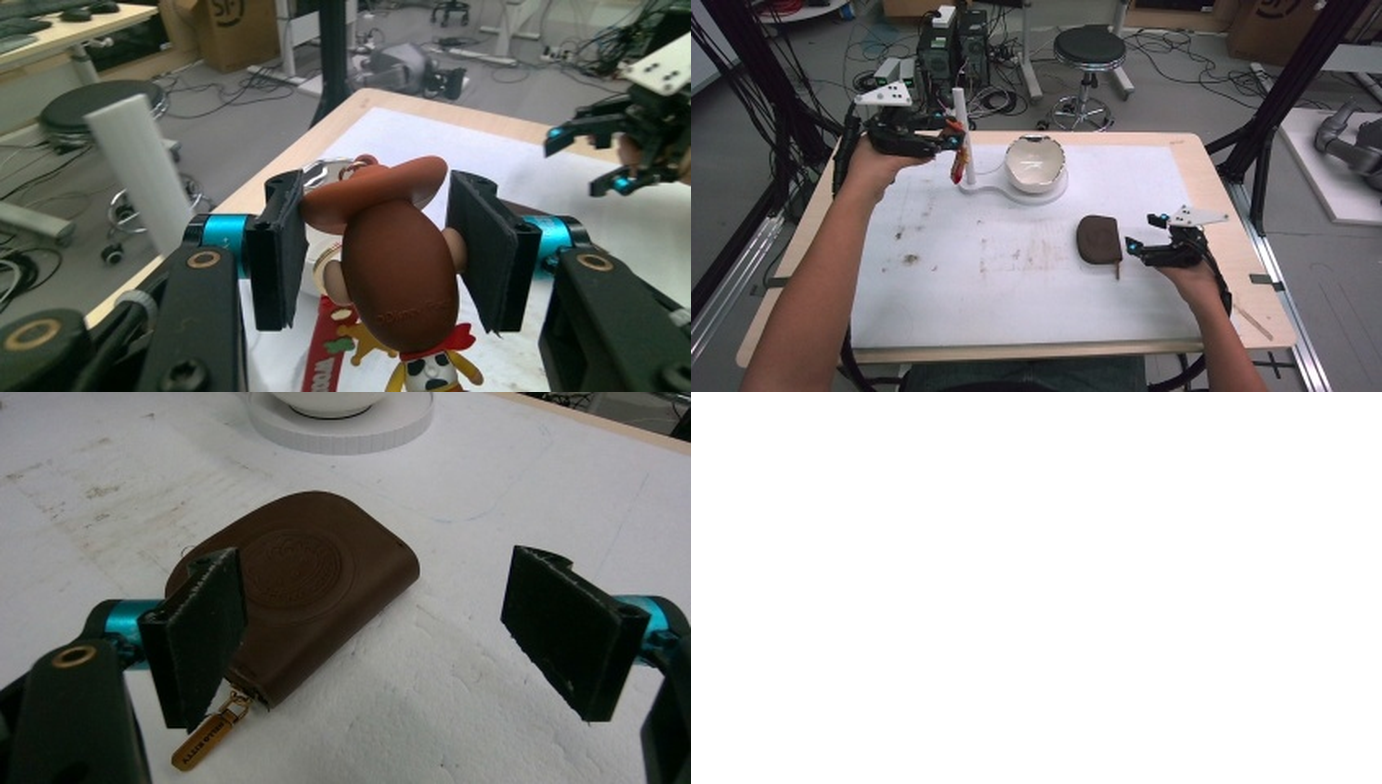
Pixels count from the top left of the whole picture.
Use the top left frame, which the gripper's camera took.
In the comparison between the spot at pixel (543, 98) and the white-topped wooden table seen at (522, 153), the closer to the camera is the white-topped wooden table seen at (522, 153).
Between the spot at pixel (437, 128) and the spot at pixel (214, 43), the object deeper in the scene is the spot at pixel (214, 43).
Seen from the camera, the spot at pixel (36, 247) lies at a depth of 130.4 cm.
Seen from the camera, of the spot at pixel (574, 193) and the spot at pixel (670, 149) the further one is the spot at pixel (574, 193).
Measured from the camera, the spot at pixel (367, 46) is 280.3 cm away.
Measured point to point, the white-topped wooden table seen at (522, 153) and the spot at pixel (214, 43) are 237.4 cm apart.
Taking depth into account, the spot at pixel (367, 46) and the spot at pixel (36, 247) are 243.2 cm apart.
